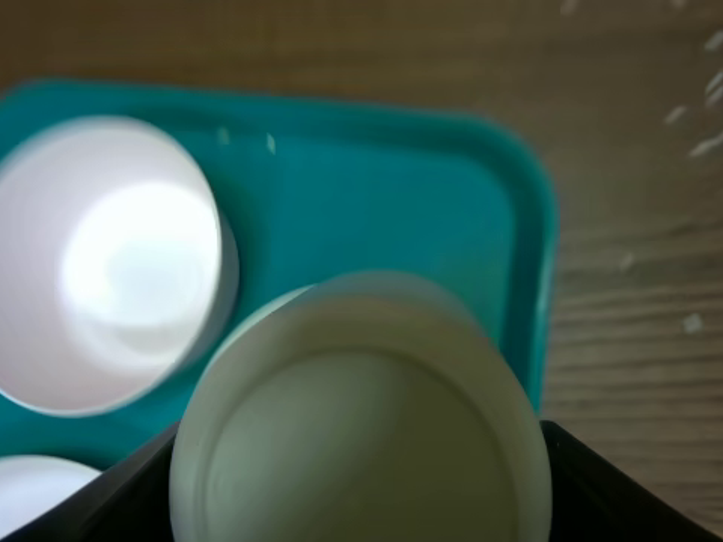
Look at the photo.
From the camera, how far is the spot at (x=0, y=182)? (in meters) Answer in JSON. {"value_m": 0.210}
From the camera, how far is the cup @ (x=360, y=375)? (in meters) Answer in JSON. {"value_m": 0.067}
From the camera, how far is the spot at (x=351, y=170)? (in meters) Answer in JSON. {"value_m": 0.236}
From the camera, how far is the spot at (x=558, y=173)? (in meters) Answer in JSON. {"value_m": 0.224}
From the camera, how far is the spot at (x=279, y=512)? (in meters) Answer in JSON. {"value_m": 0.065}
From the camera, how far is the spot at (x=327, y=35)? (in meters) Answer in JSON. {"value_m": 0.256}
